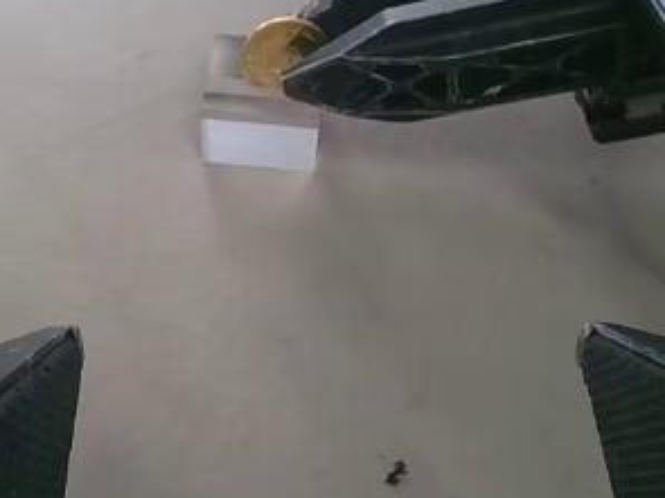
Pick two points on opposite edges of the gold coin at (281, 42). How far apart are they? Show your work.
Actual size ≈ 1.9 cm
Opposite edges: (249, 79), (303, 18)
Size in the image = sqrt((303 - 249)^2 + (79 - 18)^2) = 81 px
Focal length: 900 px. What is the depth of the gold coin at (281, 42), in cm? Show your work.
Distance from the camera = focal length * actual size / size in the image = 900 * 1.9 / 81 = 21.1 cm
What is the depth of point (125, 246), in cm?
20.7
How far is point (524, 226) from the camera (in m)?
0.209
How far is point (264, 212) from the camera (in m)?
0.214
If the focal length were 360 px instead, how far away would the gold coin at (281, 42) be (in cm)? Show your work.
Distance from the camera = focal length * actual size / size in the image = 360 * 1.9 / 81 = 8.4 cm
